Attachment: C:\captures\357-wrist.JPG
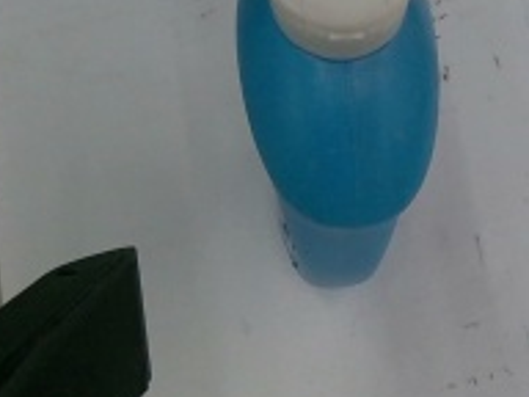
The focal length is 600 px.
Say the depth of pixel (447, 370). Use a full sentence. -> The distance between the lens and pixel (447, 370) is 281 mm.
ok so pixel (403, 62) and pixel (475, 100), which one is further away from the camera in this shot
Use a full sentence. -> Between pixel (403, 62) and pixel (475, 100), the one lying at greater depth is pixel (475, 100).
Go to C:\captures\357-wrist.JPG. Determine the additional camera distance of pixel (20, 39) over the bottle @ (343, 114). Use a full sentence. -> The range offset of pixel (20, 39) beyond the bottle @ (343, 114) is 205 mm.
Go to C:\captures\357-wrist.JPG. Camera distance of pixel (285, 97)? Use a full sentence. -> The camera is separated from pixel (285, 97) by 148 mm.
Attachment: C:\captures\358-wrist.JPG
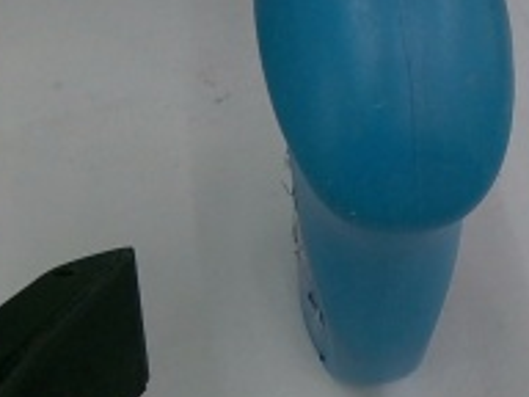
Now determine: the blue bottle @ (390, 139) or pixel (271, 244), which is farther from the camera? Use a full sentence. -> Between the blue bottle @ (390, 139) and pixel (271, 244), the object deeper in the scene is pixel (271, 244).
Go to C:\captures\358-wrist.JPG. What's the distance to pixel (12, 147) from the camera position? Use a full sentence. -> Pixel (12, 147) is at a depth of 320 mm.
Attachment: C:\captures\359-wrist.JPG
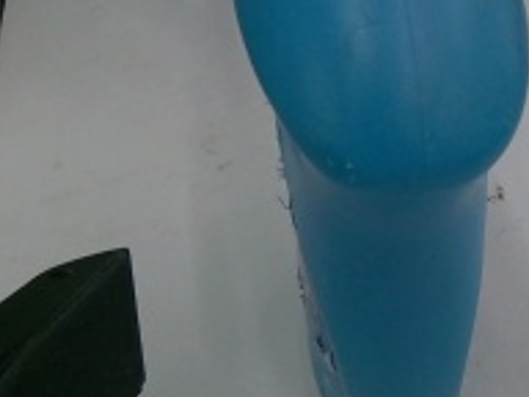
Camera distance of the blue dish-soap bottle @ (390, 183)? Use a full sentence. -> The camera is separated from the blue dish-soap bottle @ (390, 183) by 96 mm.
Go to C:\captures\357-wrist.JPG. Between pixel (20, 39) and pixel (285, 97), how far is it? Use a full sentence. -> From pixel (285, 97) to pixel (20, 39) it is 249 mm.
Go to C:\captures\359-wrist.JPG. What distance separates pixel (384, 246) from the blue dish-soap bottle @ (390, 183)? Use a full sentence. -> In the real scene, pixel (384, 246) and the blue dish-soap bottle @ (390, 183) are separated by 22 mm, point to point.
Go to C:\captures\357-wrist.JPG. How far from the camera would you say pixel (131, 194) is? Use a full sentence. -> Pixel (131, 194) lies at roughly 321 mm from the camera.
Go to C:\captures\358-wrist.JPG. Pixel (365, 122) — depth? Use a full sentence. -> The depth of pixel (365, 122) is 110 mm.
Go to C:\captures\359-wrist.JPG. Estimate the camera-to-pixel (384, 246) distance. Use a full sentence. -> The z-distance from the camera to pixel (384, 246) is 114 mm.
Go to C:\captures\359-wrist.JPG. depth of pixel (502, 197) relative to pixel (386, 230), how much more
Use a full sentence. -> The extra depth of pixel (502, 197) over pixel (386, 230) is 157 mm.
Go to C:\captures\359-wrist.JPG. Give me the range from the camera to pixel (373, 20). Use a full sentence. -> Looking through the camera, pixel (373, 20) is about 93 mm away.
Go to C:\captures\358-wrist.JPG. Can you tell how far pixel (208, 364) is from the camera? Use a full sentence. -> Relative to the camera, pixel (208, 364) sits at a depth of 251 mm.
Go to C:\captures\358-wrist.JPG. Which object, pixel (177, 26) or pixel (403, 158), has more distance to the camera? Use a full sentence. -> Depth comparison of pixel (177, 26) and pixel (403, 158): the farther is pixel (177, 26).
